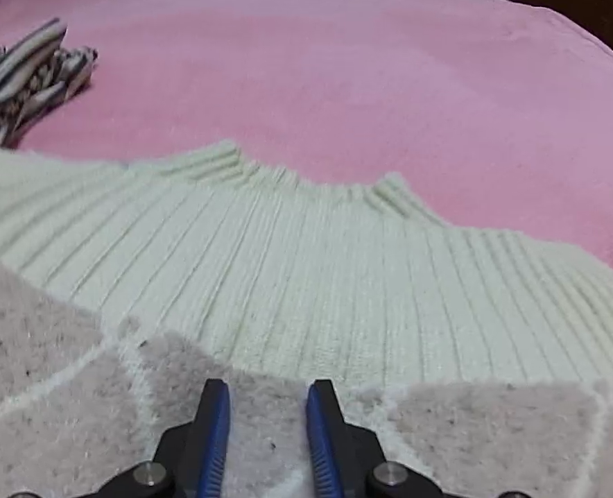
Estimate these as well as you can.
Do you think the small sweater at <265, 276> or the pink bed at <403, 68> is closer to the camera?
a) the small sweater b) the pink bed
a
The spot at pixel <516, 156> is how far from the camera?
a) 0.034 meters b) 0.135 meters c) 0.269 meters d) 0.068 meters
c
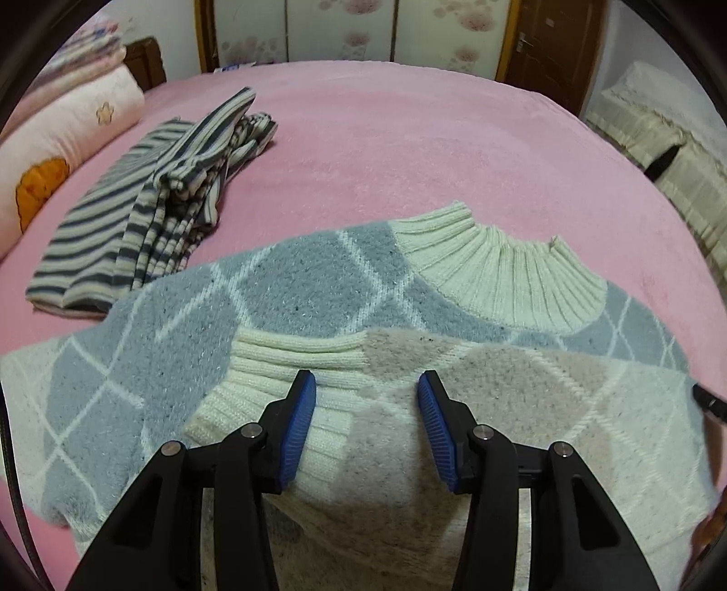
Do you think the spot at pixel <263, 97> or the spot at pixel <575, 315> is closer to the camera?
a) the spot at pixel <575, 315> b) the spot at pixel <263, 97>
a
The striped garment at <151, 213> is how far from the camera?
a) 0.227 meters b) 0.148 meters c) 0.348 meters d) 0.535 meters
b
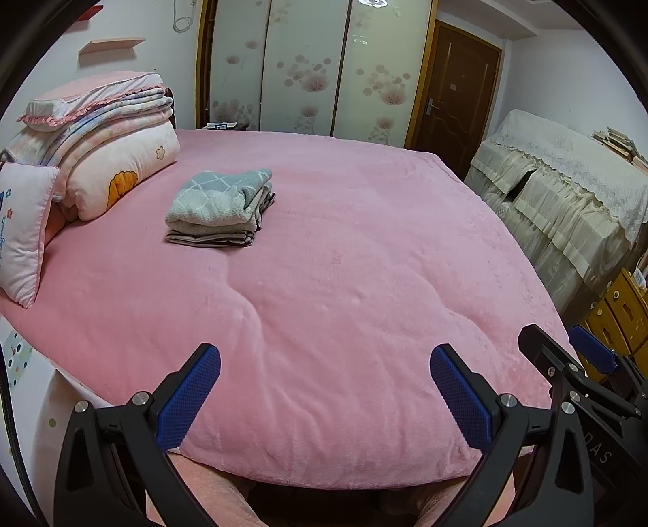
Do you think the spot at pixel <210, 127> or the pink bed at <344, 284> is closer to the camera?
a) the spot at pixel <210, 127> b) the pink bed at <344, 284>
b
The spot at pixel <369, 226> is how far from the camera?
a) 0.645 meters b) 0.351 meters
a
